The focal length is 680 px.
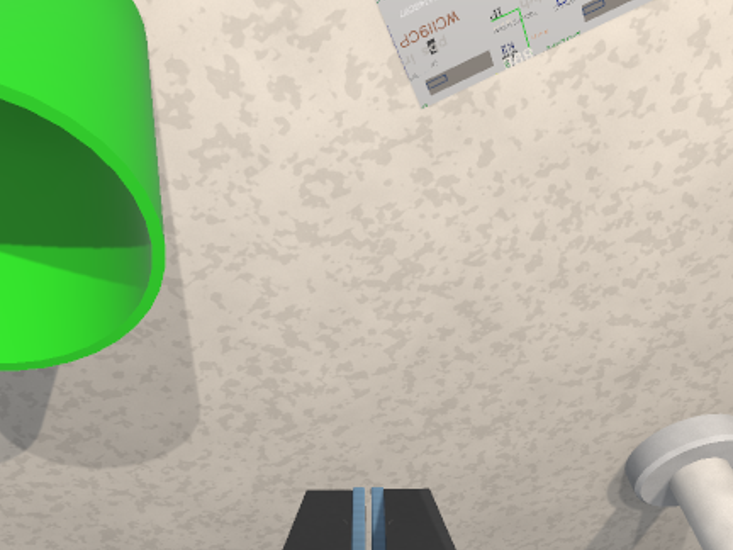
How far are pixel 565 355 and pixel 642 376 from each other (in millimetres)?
62

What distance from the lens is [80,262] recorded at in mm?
200

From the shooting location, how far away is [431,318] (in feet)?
1.173

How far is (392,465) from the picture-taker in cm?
44.6

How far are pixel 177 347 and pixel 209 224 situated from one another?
79mm

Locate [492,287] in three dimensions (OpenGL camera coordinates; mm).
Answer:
(65, -7, -349)

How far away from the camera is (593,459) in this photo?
1.572ft

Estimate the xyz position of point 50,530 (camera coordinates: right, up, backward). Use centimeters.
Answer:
(-20.4, -16.5, -43.6)

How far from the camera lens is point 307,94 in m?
0.264

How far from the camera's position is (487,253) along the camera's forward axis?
1.093 ft

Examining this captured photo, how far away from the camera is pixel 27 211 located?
214 millimetres

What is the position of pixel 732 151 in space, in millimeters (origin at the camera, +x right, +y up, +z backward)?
(167, 56, -314)

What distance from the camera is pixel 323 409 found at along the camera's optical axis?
0.395 meters

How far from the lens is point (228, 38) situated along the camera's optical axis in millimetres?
246
